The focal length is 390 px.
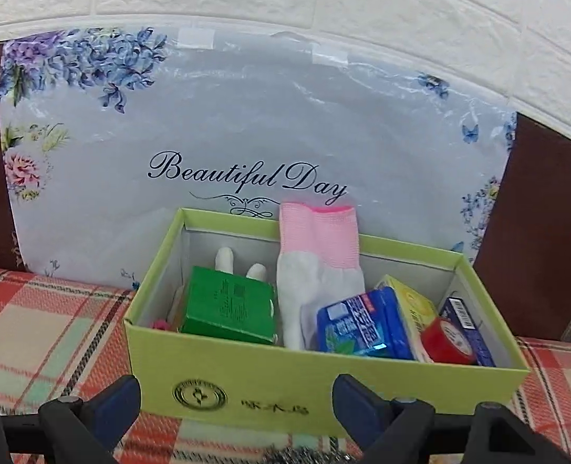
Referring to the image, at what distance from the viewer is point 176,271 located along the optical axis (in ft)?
1.047

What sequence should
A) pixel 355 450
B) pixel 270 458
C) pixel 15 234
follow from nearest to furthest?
pixel 270 458 → pixel 355 450 → pixel 15 234

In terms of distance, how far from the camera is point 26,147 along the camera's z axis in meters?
0.304

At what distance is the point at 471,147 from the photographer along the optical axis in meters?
0.327

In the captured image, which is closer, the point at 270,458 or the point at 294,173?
the point at 270,458

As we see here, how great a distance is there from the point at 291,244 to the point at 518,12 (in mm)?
326

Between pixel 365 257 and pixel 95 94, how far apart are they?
28.4cm

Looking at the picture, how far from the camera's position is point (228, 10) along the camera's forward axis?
294mm

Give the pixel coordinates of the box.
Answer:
(325,384)

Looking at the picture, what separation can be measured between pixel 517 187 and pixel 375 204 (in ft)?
0.510

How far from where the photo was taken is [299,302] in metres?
0.276

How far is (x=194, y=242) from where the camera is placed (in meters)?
0.356

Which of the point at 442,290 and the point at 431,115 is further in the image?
the point at 442,290

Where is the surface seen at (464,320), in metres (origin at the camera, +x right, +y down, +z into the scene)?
(0.161, 0.073, 0.316)

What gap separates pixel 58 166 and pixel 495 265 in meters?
0.453

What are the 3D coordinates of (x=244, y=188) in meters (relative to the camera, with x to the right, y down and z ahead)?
(-0.035, -0.038, 0.342)

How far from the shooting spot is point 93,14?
284mm

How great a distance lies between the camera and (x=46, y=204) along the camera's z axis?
334 mm

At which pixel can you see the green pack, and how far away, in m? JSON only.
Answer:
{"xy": [231, 306], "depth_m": 0.264}
